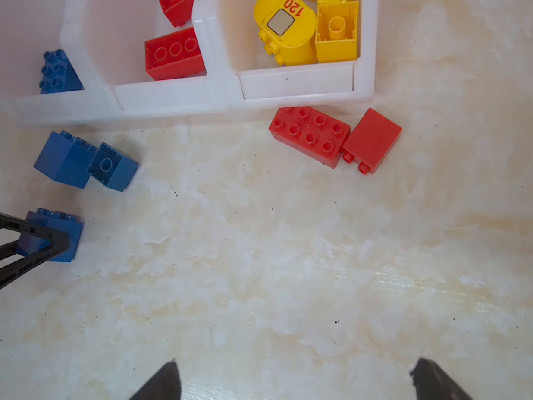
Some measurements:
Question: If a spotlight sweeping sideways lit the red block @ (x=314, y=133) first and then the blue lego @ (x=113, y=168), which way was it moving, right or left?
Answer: Left.

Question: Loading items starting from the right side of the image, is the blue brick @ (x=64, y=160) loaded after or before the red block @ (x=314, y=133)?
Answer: After.

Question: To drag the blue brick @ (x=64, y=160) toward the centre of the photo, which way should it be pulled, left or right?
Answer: Right.

